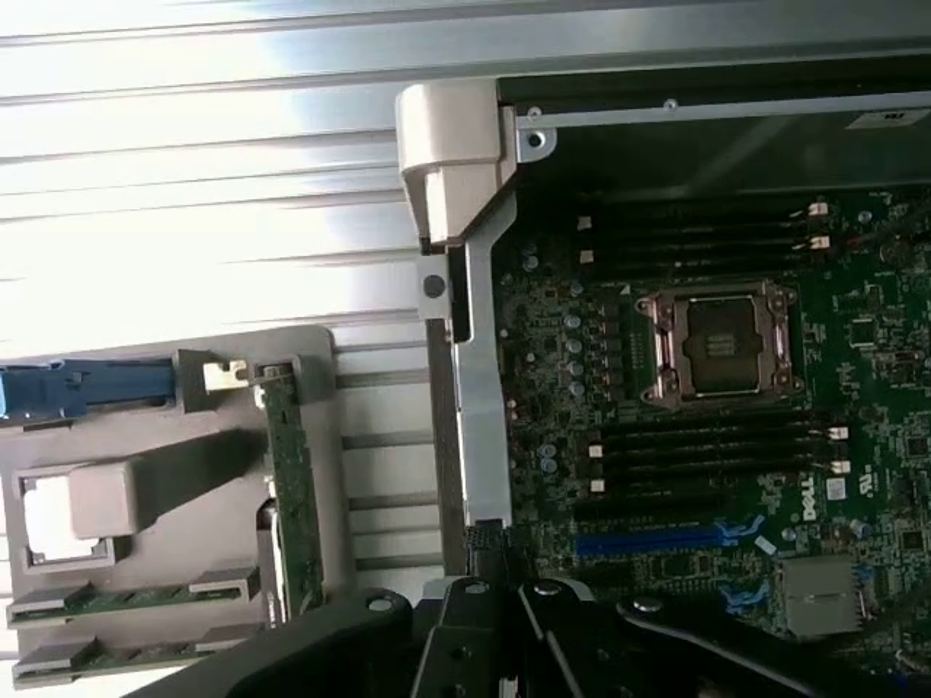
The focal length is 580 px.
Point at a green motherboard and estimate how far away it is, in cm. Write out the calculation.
Pixel: (716, 362)
Endpoints: (712, 201), (712, 598)
Size in the image = 598 - 201 = 397 px
Real size ≈ 24.8 cm
Distance = focal length · real size / size in the image = 580 · 24.8 / 397 = 36.2 cm
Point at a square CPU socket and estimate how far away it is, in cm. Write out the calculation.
Pixel: (722, 335)
Endpoints: (654, 350), (789, 339)
Size in the image = √((789 - 654)² + (350 - 339)²) = 135 px
Real size ≈ 8.5 cm
Distance = focal length · real size / size in the image = 580 · 8.5 / 135 = 36.5 cm
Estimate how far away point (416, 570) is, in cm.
36.9
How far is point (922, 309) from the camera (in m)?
0.358
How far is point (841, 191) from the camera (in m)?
0.357
